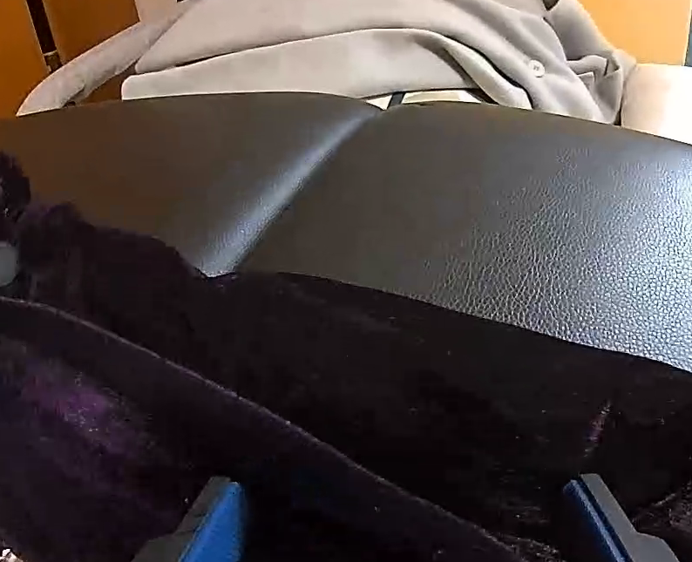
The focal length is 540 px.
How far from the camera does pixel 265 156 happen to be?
0.954 ft

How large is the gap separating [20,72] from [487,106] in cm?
116.7

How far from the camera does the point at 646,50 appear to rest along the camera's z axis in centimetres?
64.5

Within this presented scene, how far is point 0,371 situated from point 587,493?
0.562 feet

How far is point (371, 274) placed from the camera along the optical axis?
209 mm

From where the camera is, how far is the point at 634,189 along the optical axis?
0.232 m

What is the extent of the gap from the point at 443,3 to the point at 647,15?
31.6 centimetres

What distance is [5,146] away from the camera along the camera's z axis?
1.366 ft

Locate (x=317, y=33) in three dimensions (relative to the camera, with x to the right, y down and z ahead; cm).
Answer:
(-3.9, -29.3, 58.6)

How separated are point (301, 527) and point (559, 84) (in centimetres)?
58.8

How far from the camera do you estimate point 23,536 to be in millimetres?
117

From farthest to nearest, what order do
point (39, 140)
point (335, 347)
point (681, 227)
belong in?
1. point (39, 140)
2. point (681, 227)
3. point (335, 347)

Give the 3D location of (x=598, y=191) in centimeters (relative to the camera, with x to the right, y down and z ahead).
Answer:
(11.9, -4.5, 23.3)

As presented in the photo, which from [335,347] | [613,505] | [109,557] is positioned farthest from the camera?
[335,347]

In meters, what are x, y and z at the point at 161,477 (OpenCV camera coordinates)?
(-0.047, 0.047, 0.122)

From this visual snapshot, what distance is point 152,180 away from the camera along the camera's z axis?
29.4 centimetres

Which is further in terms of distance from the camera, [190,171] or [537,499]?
[190,171]

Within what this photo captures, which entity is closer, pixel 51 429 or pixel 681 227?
pixel 51 429

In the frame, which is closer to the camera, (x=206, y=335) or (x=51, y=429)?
(x=51, y=429)

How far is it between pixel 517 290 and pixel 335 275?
7.0 centimetres

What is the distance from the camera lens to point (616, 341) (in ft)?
0.553

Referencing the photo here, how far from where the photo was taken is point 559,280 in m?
0.194

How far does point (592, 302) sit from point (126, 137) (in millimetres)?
323
